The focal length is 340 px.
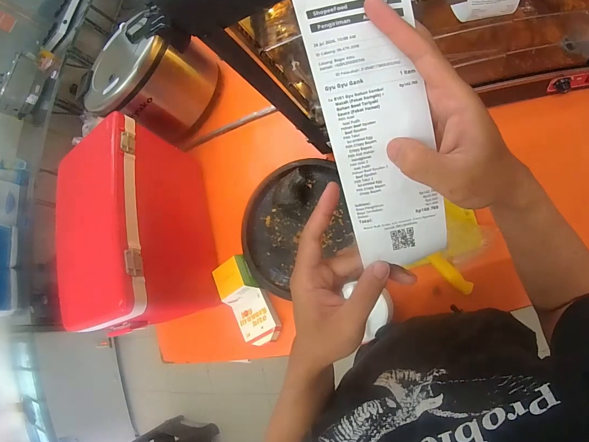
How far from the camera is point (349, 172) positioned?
256 millimetres

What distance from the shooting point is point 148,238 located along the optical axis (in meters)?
0.70

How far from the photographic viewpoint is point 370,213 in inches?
10.64

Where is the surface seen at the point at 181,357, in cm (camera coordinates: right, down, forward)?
(-37.2, 42.7, 96.5)

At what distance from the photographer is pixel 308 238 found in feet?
0.97

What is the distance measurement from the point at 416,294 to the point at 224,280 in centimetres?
49.0

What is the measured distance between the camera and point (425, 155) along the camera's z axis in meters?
0.20

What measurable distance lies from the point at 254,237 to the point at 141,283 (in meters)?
0.33

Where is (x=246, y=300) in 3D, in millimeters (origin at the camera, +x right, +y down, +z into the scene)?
(-130, 207, 863)

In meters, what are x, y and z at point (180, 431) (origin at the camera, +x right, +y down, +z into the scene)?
(-0.759, 1.287, 1.710)

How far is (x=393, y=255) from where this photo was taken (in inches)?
11.32

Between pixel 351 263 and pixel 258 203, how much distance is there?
23.73 inches

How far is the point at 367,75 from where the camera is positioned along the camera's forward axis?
217 millimetres

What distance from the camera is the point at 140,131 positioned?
86.6cm

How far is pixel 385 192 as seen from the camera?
25.9cm
